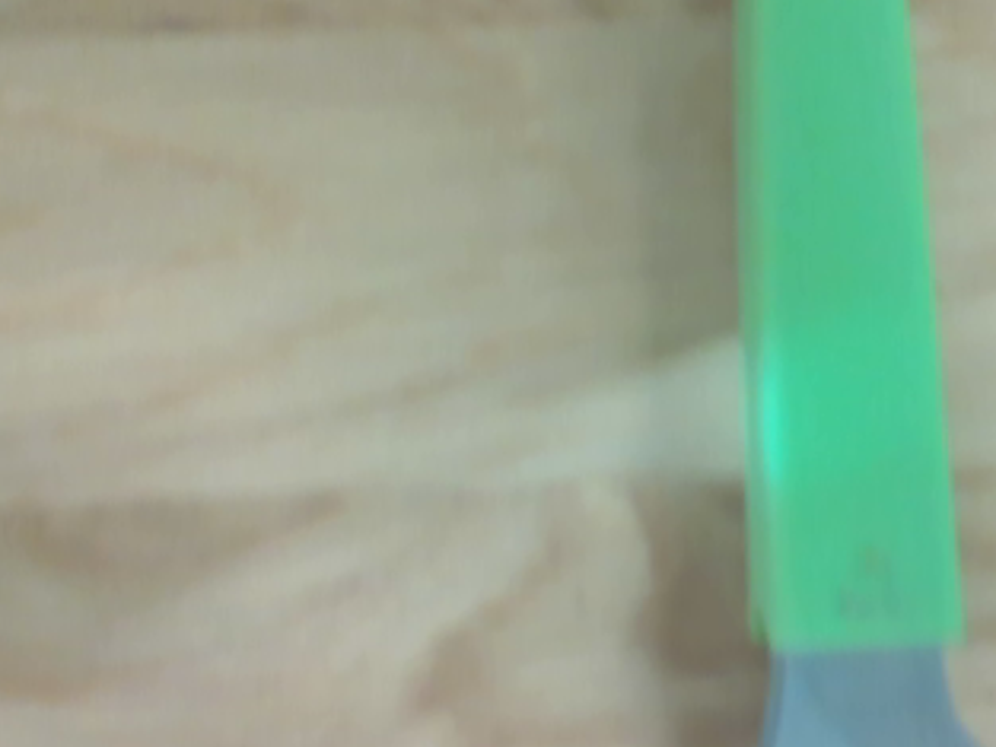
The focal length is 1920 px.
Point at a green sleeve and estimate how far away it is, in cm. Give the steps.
Location: (851, 319)
Edges: (738, 139), (922, 131)
Span in pixels = sqrt((922 - 738)^2 + (139 - 131)^2) = 184 px
True span: about 1.8 cm
Distance = focal length * true span / span in pixels = 1920 * 1.8 / 184 = 18.8 cm
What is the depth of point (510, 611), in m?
0.209
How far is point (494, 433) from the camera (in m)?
0.211
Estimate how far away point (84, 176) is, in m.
0.212
